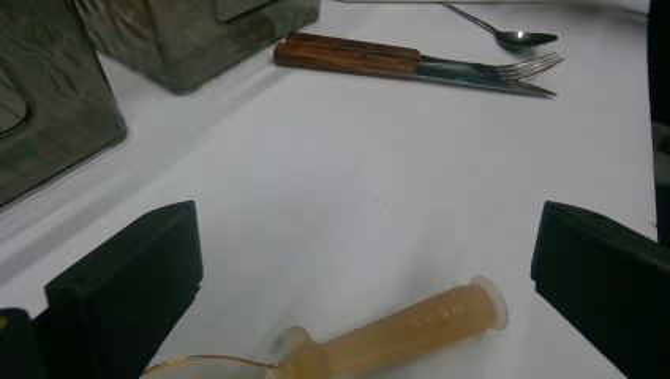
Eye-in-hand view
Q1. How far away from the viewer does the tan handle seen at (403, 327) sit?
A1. Roughly 12.0 cm.

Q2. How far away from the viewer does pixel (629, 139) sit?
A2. Roughly 23.1 cm.

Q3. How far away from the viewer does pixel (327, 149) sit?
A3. Roughly 19.3 cm.

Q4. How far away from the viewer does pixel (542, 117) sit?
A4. Roughly 23.6 cm.

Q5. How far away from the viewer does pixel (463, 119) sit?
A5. Roughly 22.4 cm.

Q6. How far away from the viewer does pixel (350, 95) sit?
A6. Roughly 22.7 cm.

